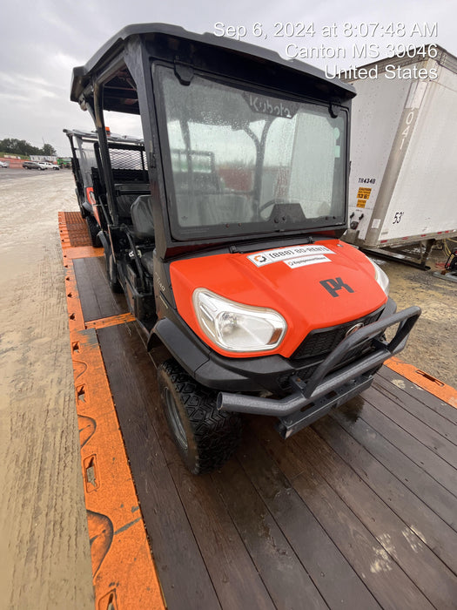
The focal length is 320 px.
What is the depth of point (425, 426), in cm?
192.6
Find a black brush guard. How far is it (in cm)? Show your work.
Location: (329, 377)
Edge pixels: (219, 409), (420, 315)
Size in pixels = sqrt((420 - 219)^2 + (409 - 315)^2) = 222 px
True size: about 95.9 cm
Depth = focal length * true size / size in pixels = 320 * 95.9 / 222 = 138.2 cm
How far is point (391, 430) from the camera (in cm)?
189.9
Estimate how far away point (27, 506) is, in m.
1.575
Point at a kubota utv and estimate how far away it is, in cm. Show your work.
Location: (235, 233)
Edge pixels: (176, 27), (294, 431)
Size in pixels = sqrt((294 - 176)^2 + (431 - 27)^2) = 421 px
True size: about 195.2 cm
Depth = focal length * true size / size in pixels = 320 * 195.2 / 421 = 148.4 cm
